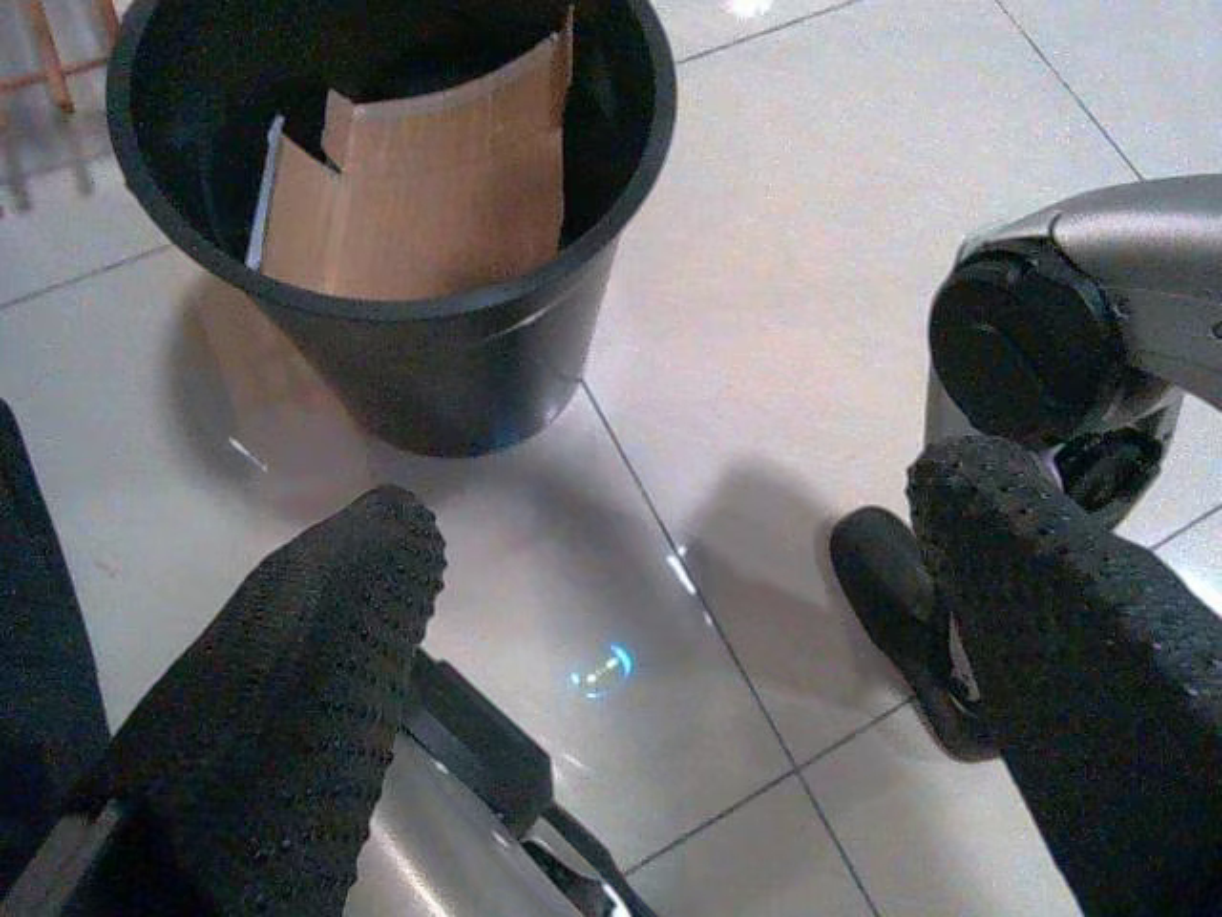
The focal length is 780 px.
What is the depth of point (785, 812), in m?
0.543
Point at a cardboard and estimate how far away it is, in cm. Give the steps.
Pixel: (434, 199)
Edges: (262, 238), (563, 138)
Size in pixels = sqrt((563 - 262)^2 + (238 - 138)^2) = 317 px
Real size ≈ 18.7 cm
Distance from the camera = focal length * real size / size in pixels = 780 * 18.7 / 317 = 46.0 cm
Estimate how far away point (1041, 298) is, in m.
0.266
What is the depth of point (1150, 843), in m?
0.061
